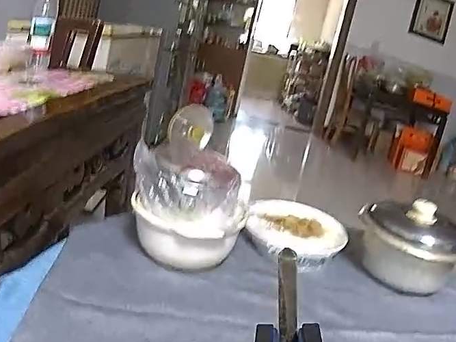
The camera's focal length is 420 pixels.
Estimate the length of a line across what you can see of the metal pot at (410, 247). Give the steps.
Real size ~ 16.5 cm
Edge pixels: (412, 201), (415, 293)
Size in pixels = sqrt((415 - 412)**2 + (293 - 201)**2) = 92 px
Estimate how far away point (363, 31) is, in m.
4.386
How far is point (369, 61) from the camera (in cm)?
448.6
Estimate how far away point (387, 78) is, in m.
4.278
